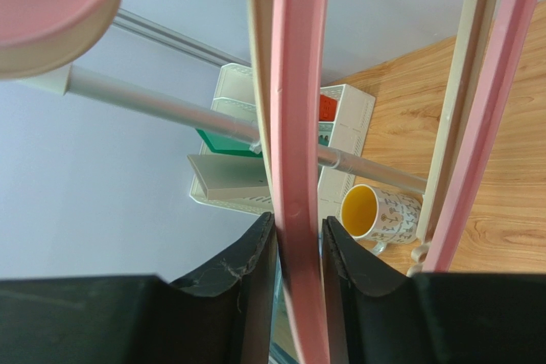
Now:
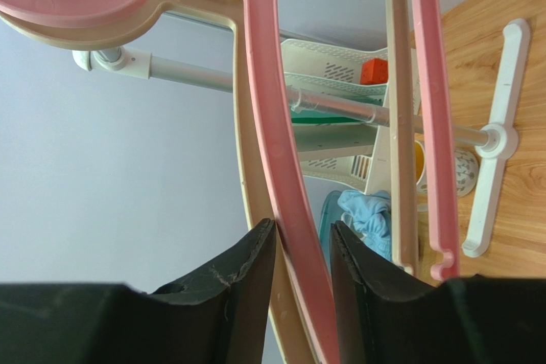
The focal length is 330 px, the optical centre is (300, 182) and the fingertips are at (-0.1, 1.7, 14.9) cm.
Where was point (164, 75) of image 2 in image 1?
[85, 91]
